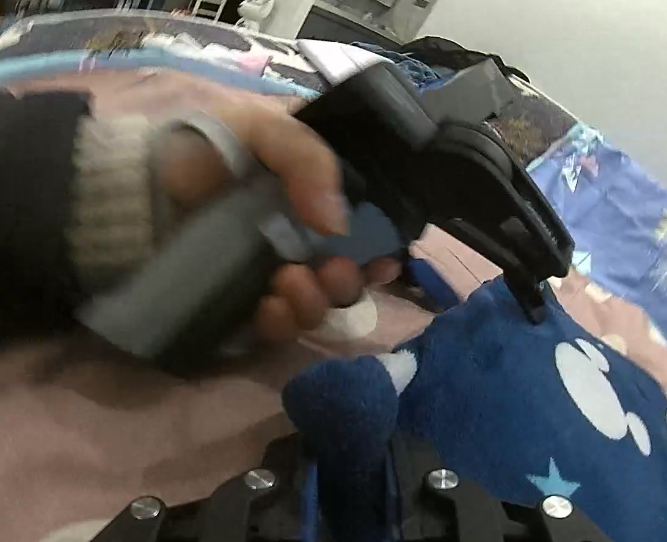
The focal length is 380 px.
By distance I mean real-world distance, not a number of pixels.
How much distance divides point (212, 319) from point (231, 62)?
510 millimetres

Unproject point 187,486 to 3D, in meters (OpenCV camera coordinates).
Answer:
(-0.049, 0.070, 0.103)

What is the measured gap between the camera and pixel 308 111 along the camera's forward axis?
0.120 meters

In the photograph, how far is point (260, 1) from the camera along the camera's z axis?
252.8 centimetres

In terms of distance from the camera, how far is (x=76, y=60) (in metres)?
0.346

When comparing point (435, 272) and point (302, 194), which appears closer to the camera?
point (302, 194)

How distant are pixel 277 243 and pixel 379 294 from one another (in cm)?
12.0

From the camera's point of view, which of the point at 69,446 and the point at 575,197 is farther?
the point at 575,197

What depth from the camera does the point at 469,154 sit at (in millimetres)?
117

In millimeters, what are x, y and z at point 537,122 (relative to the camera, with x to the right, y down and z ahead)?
(700, -537, 1104)

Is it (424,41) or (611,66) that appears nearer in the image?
(611,66)

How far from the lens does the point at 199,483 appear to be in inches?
4.17

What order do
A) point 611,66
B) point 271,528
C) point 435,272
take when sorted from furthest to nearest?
point 611,66 > point 435,272 > point 271,528

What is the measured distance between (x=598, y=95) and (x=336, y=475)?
1571mm

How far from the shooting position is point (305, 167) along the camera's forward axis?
120mm

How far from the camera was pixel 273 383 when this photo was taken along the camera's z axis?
0.499ft

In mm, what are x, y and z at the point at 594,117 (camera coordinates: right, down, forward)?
(951, -602, 1070)

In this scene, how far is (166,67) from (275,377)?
438 mm

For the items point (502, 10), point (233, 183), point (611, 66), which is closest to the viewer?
point (233, 183)

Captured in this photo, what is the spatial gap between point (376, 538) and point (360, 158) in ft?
0.398

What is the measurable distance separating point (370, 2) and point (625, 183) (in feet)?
11.091

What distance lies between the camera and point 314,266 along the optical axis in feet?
0.435

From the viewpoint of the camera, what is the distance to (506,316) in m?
0.169
